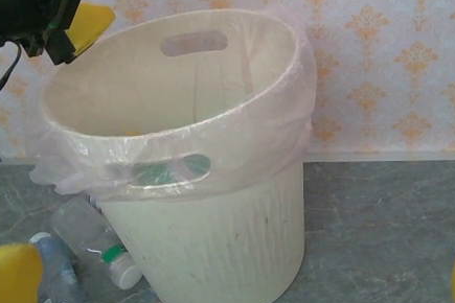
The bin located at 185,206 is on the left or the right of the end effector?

Looks like left.

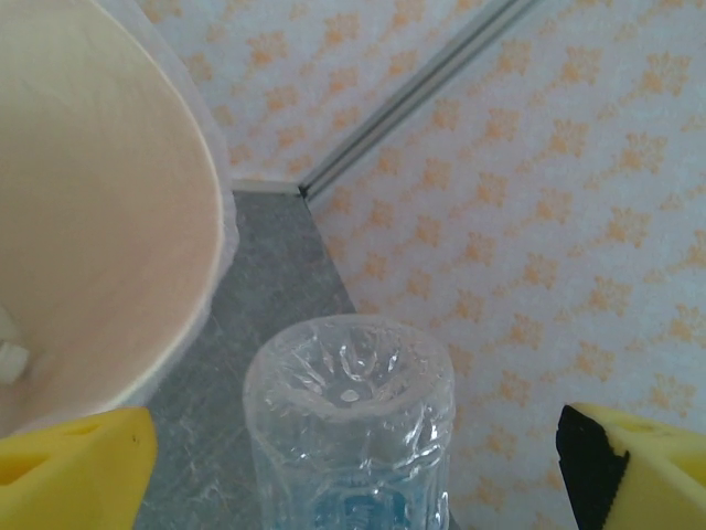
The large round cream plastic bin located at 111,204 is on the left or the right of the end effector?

Looks like left.

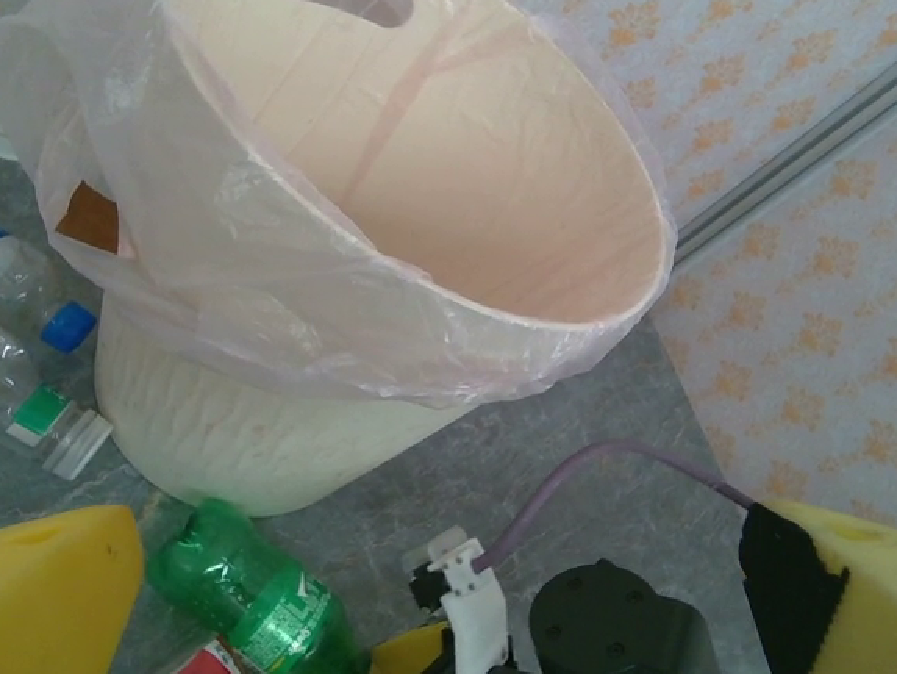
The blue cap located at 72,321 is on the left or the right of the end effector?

Looks like left.

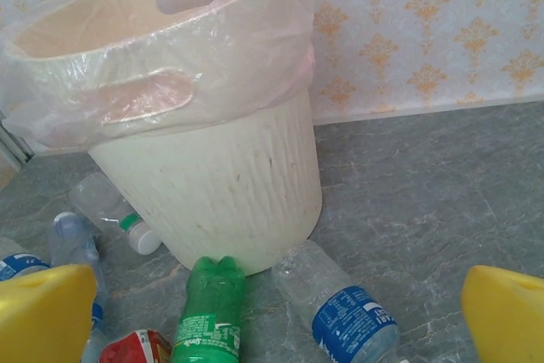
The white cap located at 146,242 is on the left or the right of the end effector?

Looks like left.

